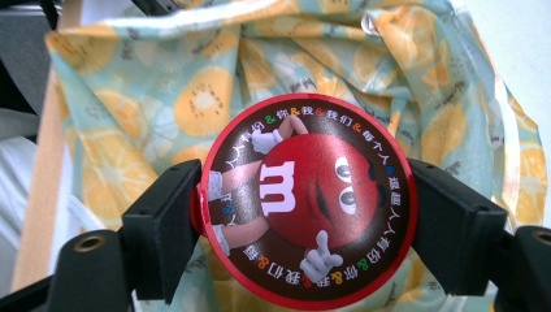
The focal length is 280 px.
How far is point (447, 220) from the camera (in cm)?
7.1
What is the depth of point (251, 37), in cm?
19.0
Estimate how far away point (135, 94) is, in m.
0.177
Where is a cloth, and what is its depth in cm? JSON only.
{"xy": [161, 74], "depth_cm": 18.9}
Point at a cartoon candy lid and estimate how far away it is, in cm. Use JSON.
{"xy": [308, 194], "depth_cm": 8.1}
